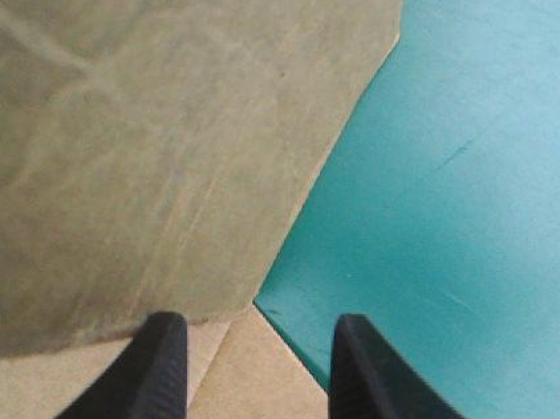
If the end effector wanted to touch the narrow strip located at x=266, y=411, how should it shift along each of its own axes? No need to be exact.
Right 4 mm; down 76 mm; forward 77 mm.
